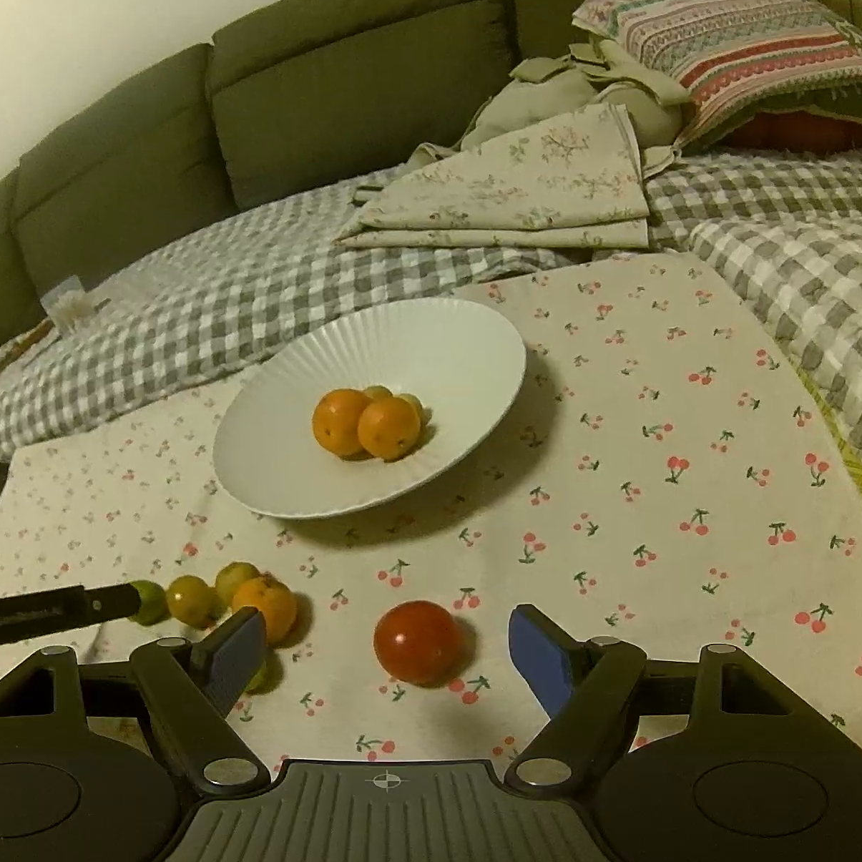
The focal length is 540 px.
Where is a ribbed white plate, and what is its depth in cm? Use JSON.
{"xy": [459, 335], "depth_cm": 36.1}
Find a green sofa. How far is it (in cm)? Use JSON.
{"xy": [316, 100], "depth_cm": 75.8}
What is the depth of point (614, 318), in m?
0.345
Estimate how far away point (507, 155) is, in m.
0.509
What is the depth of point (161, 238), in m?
0.929
